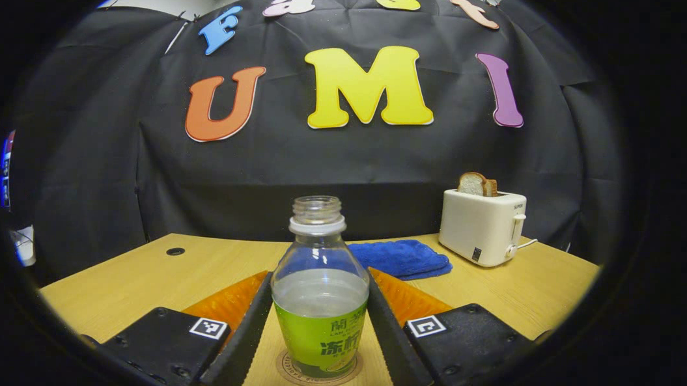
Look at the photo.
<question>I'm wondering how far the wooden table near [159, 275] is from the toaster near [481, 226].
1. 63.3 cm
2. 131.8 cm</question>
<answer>1.</answer>
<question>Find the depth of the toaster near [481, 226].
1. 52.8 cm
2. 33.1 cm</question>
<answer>2.</answer>
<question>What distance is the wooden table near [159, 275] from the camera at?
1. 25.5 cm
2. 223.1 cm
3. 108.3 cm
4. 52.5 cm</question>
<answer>1.</answer>
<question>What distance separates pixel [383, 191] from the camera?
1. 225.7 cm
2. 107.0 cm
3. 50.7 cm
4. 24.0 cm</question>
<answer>3.</answer>
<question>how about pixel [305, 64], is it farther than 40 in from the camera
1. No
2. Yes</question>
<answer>1.</answer>
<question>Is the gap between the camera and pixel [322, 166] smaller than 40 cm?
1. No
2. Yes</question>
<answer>1.</answer>
